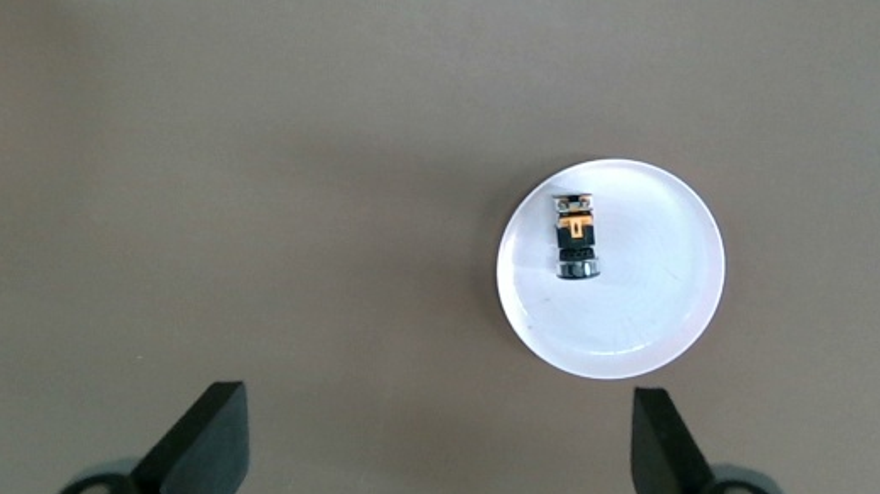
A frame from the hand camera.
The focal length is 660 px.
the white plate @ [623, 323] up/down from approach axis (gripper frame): down 0.12 m
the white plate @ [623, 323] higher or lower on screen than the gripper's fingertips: higher
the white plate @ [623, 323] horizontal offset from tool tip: right 0.13 m
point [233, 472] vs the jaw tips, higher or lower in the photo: lower
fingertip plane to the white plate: 0.38 m
